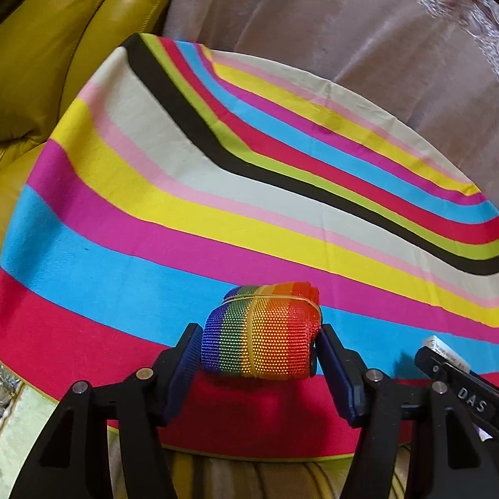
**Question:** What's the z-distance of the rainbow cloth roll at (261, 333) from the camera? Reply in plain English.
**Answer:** That's 4.1 in.

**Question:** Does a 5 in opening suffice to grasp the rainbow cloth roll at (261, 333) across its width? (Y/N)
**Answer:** Y.

